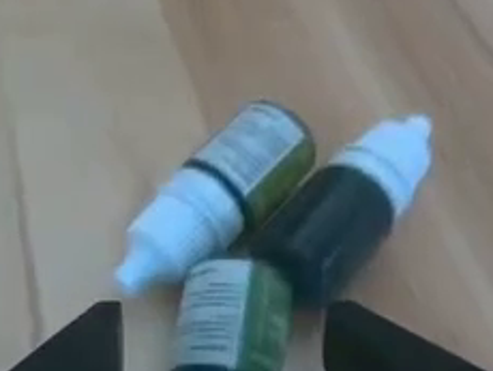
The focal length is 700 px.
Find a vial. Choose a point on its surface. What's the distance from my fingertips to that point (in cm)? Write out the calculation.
Where the fingertips would meet: pixel (226, 326), depth ~ 10.9 cm
Vial: pixel (234, 181), depth ~ 13.1 cm
Forward = object depth - fingertip depth = 13.1 - 10.9 = 2.2 cm
Right of the fingertips ~ 0.4 cm
Down from the fingertips ~ -2.3 cm
Total distance = sqrt(forward**2 + right**2 + down**2) = sqrt(2.2**2 + 0.4**2 + (-2.3)**2) = 3.2 cm
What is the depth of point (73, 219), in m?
0.148
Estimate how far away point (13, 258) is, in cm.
14.3
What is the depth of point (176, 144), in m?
0.159
